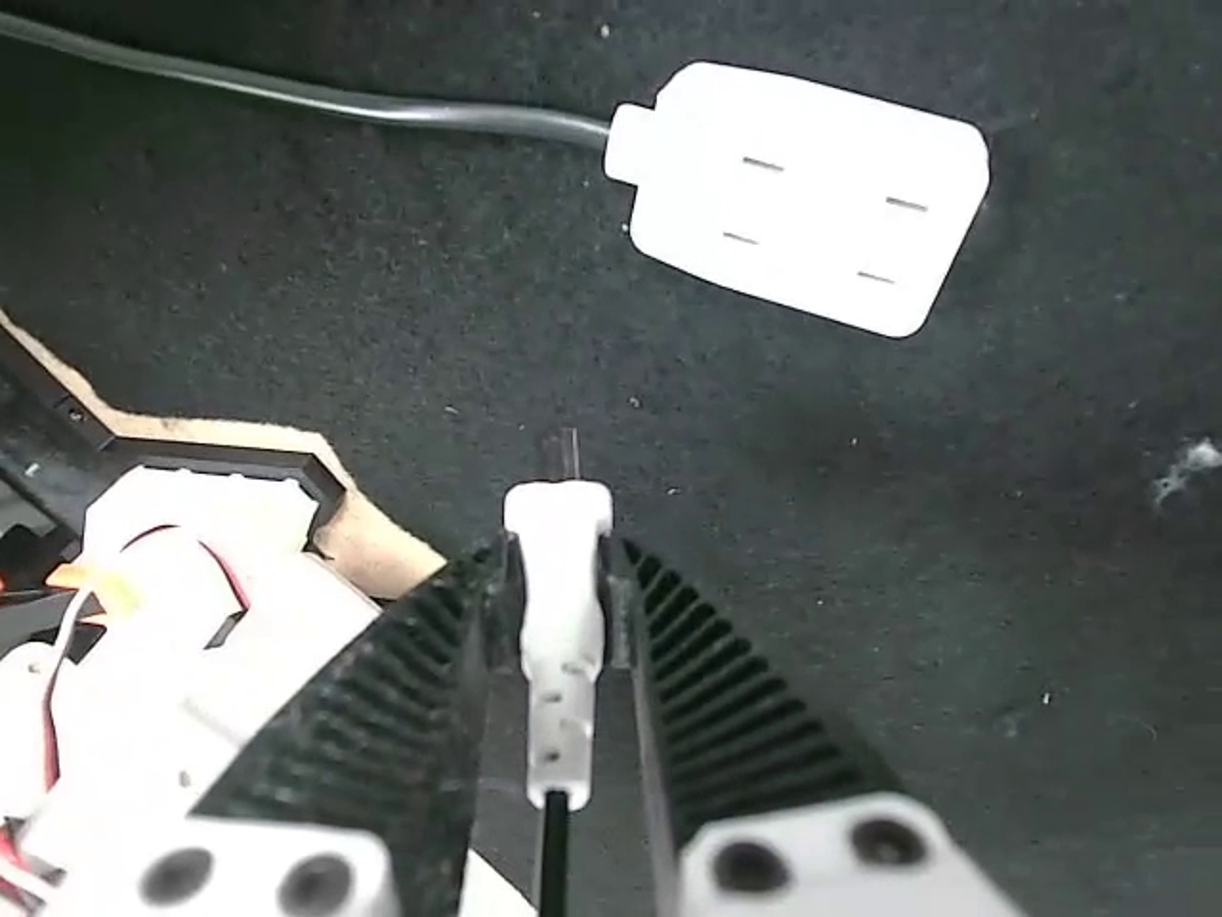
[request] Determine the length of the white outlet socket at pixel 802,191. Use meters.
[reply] 0.058
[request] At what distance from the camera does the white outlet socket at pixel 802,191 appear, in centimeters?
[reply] 13.6
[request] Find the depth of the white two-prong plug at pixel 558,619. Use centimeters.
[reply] 12.9
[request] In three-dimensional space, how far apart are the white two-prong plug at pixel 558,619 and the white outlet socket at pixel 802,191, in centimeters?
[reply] 7.6
